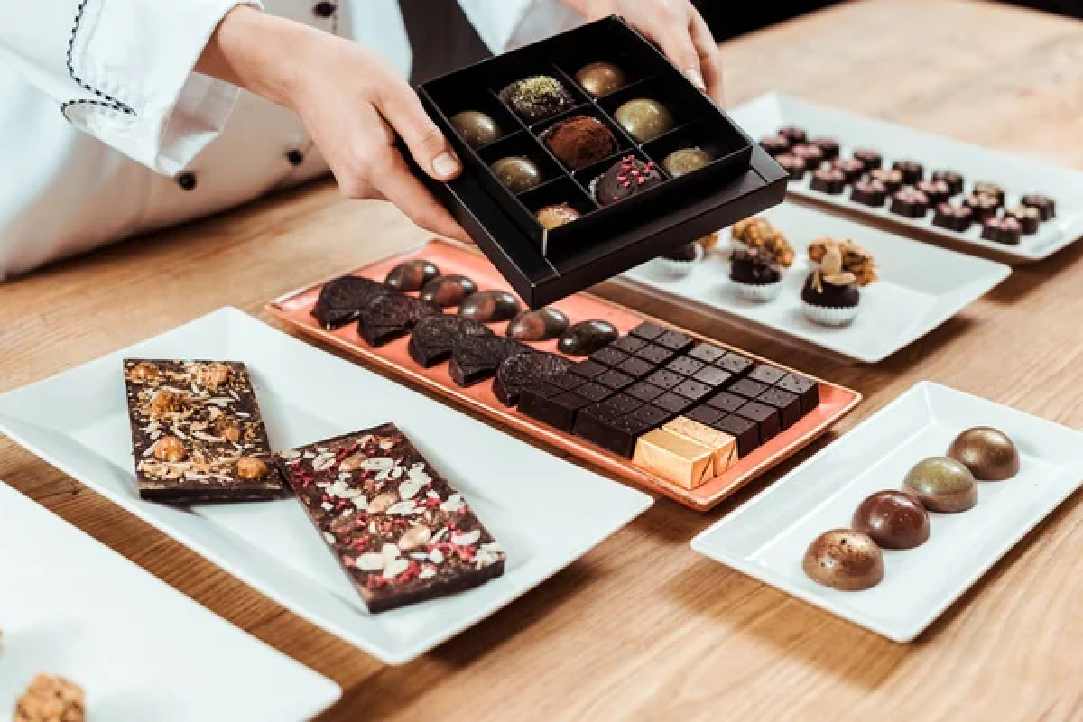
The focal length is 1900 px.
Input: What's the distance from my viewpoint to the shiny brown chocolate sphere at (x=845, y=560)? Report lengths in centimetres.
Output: 79 centimetres
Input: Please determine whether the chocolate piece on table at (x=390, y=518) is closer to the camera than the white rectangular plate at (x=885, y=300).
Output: yes
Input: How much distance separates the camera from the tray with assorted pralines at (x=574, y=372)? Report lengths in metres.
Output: 0.91 metres
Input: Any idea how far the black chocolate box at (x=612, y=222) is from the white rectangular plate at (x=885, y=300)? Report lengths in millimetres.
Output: 264 millimetres
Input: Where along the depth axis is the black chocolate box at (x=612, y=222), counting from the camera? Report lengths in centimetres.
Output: 83 centimetres
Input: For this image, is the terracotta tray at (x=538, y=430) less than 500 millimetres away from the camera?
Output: no
